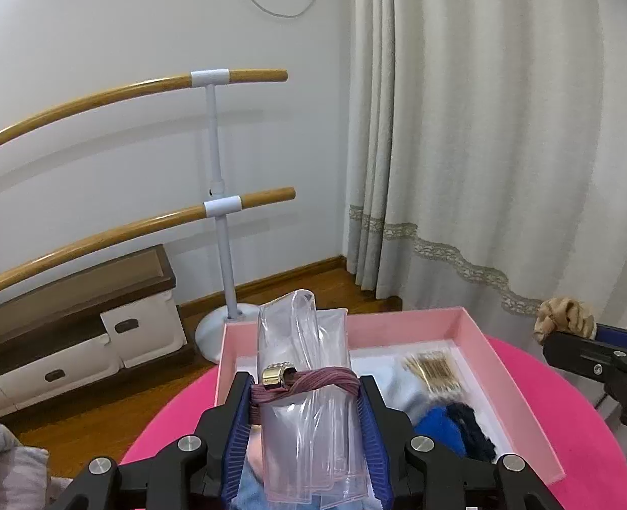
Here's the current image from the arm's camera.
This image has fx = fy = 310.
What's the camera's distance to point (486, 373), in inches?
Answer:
Estimated at 12.0 in.
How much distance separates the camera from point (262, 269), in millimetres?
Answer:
Somewhere near 1761 mm.
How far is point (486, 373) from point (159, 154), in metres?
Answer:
It comes to 1.360 m.
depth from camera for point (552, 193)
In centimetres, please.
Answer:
The camera is 77.6 cm from point (552, 193).
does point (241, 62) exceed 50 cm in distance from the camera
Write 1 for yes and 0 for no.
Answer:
1
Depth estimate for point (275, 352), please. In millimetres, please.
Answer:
120 mm, roughly.
